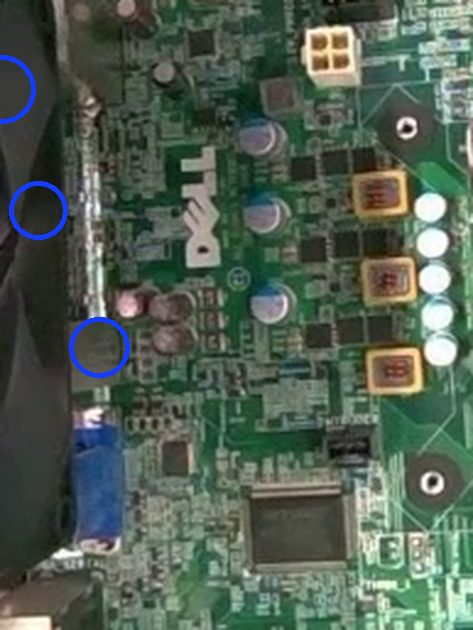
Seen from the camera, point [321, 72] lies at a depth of 19.6 centimetres.
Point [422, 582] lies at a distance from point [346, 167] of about 8.9 centimetres.
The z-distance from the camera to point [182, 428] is 21.7 centimetres.
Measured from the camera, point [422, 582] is 20.5 centimetres away.
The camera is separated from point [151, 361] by 21.8 centimetres.
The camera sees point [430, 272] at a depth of 19.5 centimetres.
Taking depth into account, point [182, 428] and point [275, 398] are 2.1 centimetres apart.
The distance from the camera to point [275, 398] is 21.2 centimetres.
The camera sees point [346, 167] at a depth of 20.7 centimetres.
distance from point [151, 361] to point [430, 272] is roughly 6.5 centimetres
